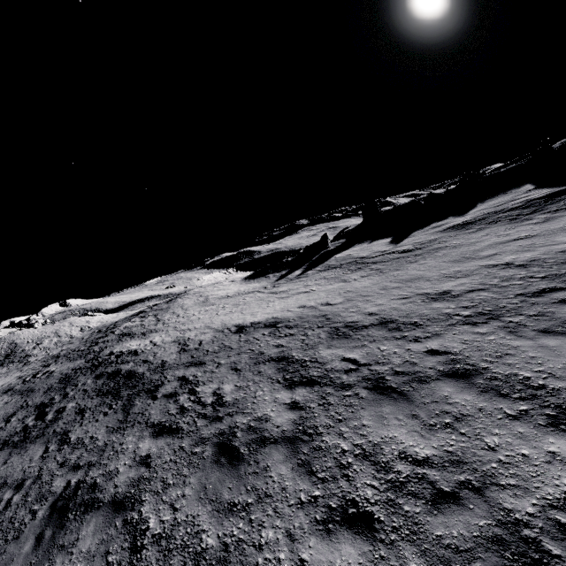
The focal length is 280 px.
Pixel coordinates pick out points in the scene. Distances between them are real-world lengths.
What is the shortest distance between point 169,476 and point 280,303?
41.7 feet

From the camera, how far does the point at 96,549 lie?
5445 millimetres

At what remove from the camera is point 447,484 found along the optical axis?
175 inches

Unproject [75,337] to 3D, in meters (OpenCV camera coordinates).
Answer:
(-24.05, 6.31, 32.81)

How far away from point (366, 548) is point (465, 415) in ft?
10.1

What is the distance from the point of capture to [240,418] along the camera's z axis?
25.5 ft

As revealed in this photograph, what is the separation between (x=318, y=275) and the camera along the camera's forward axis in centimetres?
2542

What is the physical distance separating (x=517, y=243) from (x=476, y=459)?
47.5ft

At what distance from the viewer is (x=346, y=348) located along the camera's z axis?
974cm

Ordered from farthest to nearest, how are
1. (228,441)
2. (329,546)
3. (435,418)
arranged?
(228,441), (435,418), (329,546)

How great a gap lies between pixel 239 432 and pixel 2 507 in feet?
21.2

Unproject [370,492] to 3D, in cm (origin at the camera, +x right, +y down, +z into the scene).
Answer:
(147, 353, 477)

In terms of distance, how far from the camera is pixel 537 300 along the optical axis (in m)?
8.62

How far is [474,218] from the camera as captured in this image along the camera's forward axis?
2545 centimetres

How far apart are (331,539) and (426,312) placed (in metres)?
8.10

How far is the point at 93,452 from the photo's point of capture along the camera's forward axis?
8383mm

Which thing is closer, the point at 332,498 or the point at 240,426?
the point at 332,498

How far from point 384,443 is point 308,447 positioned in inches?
62.7

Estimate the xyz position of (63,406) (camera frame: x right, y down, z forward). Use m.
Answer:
(-9.40, 5.28, 12.11)

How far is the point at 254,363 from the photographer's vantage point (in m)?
10.8

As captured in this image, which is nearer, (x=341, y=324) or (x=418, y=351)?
(x=418, y=351)

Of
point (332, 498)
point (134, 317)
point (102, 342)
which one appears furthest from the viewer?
point (134, 317)
